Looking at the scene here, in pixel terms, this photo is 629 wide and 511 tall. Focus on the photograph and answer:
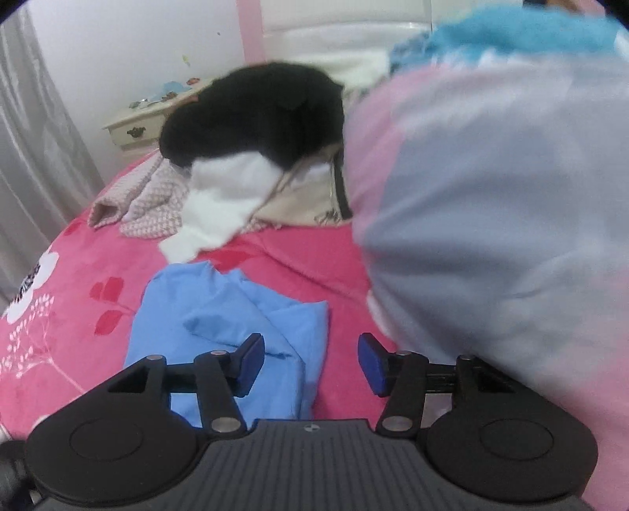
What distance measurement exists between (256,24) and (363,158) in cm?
112.8

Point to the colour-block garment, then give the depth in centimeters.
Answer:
[491,216], 8.9 centimeters

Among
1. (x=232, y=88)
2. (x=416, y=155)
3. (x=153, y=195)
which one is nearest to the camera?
(x=416, y=155)

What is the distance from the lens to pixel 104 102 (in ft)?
3.420

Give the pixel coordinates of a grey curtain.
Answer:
(35, 157)

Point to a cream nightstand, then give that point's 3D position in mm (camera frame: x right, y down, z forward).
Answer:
(138, 130), at (-795, -637, 1047)

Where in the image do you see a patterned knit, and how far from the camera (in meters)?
(149, 197), 0.457 meters

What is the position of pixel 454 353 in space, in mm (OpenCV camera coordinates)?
(62, 36, 116)

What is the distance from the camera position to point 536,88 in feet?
0.237

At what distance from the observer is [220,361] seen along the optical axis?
9.8 centimetres

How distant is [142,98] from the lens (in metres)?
1.162

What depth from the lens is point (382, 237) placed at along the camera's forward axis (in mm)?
161

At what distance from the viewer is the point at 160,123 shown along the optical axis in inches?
38.66

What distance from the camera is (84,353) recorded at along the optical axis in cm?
30.3

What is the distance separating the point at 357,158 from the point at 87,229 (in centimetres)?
59.6

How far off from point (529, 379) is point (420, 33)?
40.54 inches

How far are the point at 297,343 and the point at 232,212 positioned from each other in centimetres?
23.5

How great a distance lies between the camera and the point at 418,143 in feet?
0.445

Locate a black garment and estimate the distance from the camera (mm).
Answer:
(256, 118), 352 mm

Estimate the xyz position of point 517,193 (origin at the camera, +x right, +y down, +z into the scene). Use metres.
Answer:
(0.067, -0.026, 0.078)

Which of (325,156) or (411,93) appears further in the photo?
(325,156)

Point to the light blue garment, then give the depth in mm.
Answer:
[236, 315], 275 mm

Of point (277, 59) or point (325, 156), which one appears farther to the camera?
point (277, 59)
